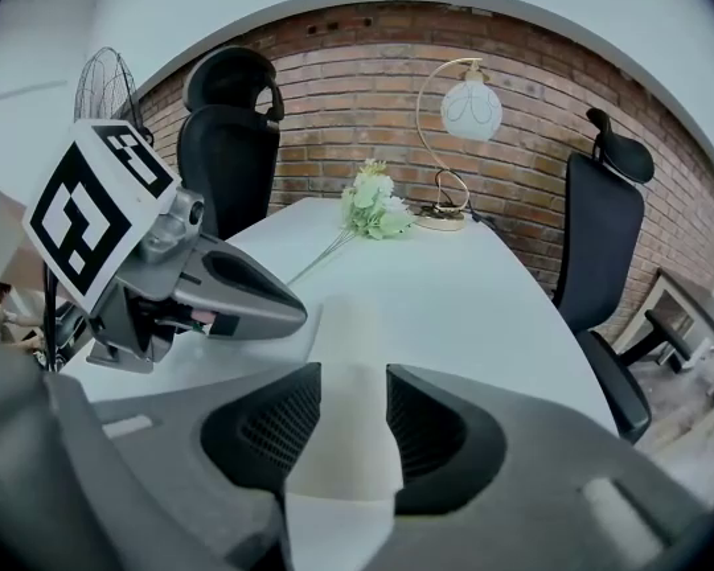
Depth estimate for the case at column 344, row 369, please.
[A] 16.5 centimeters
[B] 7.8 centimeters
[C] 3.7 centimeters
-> [A]
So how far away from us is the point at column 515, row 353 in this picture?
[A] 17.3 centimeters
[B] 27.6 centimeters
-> [A]
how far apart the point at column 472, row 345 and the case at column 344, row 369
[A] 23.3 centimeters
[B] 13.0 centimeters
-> [B]
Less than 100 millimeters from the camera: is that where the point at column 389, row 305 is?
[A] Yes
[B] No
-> [B]
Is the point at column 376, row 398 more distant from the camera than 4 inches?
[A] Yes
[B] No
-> [A]
